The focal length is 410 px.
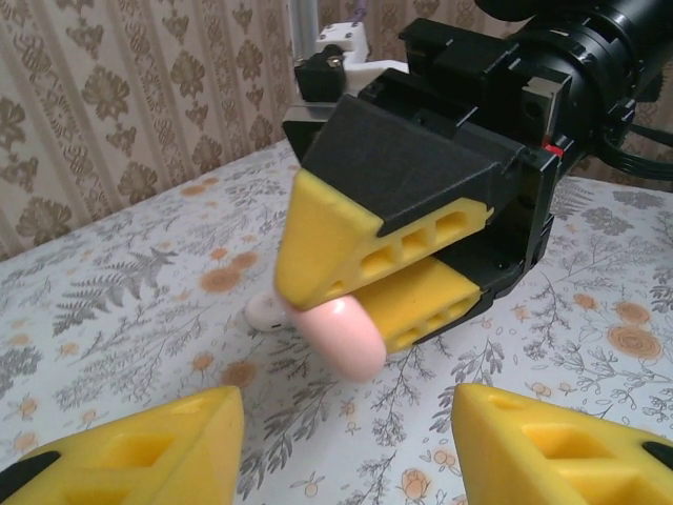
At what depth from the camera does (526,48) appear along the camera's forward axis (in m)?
0.154

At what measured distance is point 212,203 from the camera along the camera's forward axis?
24.40 inches

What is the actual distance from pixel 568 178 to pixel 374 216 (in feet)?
2.080

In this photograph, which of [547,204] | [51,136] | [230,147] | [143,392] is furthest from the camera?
[230,147]

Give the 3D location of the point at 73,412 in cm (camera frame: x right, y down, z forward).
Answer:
(-20.8, 12.5, 31.6)

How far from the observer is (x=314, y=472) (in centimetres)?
26.7

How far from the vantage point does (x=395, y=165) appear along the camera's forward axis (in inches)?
4.47

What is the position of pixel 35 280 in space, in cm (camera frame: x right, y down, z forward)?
(-35.5, 3.2, 47.2)

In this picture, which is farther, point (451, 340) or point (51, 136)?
point (51, 136)

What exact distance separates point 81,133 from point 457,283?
1.930 feet

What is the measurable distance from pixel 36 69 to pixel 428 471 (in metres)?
0.609

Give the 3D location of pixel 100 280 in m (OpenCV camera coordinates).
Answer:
(-0.274, 0.031, 0.465)

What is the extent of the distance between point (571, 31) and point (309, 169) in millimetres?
119

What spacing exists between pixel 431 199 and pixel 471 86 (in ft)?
0.142

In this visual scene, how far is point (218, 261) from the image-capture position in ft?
1.595

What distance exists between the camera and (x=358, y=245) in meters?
0.109

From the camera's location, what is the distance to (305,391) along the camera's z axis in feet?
1.057

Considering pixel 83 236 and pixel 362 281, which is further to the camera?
pixel 83 236

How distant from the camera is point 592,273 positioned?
0.429 meters

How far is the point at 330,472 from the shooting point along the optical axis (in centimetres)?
26.7

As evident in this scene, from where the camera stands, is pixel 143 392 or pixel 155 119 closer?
pixel 143 392

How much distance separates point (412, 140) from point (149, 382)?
31.6 centimetres

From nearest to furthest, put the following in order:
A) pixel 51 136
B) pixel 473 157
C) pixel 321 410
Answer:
pixel 473 157, pixel 321 410, pixel 51 136
